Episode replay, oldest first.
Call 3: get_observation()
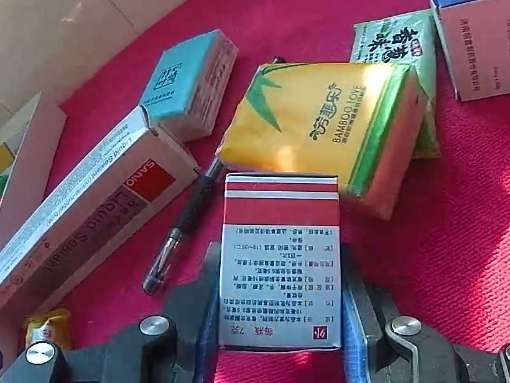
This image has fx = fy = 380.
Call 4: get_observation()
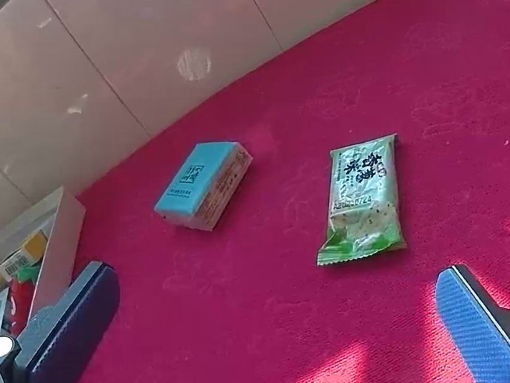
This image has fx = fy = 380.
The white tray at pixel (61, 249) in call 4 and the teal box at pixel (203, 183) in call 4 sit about 18.7 centimeters from each other.
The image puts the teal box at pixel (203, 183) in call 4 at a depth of 28.4 centimeters.
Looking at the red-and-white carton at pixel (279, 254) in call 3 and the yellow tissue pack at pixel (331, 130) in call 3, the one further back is the yellow tissue pack.
